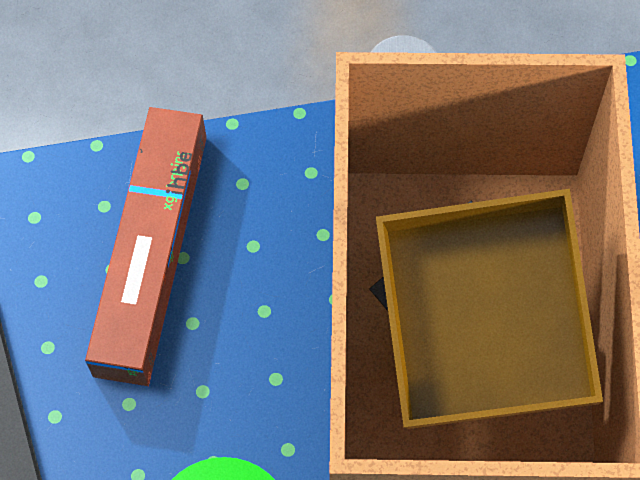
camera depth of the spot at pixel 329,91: 207.4 cm.
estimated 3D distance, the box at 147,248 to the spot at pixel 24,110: 104.0 cm.
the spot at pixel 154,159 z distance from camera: 112.0 cm.
